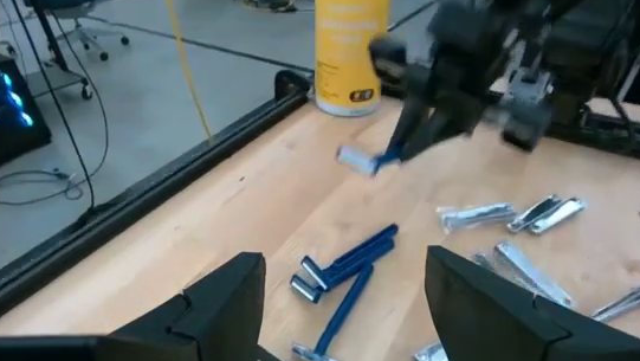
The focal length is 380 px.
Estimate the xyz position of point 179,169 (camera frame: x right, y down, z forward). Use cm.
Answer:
(-17.5, -1.3, 46.9)

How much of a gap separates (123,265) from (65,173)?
1944mm

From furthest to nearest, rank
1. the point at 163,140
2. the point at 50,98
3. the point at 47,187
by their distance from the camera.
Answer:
the point at 50,98
the point at 163,140
the point at 47,187

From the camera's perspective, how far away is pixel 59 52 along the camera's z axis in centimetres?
259.4

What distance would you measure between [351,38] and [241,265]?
0.501m

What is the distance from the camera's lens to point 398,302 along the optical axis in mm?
341

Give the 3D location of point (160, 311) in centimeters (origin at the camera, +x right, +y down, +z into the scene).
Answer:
(-2.8, 2.3, 6.6)

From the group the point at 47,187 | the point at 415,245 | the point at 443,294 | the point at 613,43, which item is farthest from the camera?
the point at 47,187

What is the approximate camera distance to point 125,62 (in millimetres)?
3138

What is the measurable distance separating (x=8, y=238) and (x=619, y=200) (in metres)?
2.043

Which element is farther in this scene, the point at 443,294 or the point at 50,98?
the point at 50,98

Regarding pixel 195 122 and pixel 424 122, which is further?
pixel 195 122

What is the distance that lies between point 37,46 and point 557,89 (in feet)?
11.717

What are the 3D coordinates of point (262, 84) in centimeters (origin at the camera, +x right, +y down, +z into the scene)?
(-42.3, -69.2, 278.2)

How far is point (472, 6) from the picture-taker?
299mm

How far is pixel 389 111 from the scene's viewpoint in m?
0.625

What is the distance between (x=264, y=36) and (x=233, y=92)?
1159 mm

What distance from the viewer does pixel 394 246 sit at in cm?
39.1

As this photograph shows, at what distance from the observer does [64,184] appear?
1.877 meters

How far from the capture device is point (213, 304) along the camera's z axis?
0.068m

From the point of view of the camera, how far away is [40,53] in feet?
9.447

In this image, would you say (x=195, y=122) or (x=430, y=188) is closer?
(x=430, y=188)

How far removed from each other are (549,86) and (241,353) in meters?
0.649
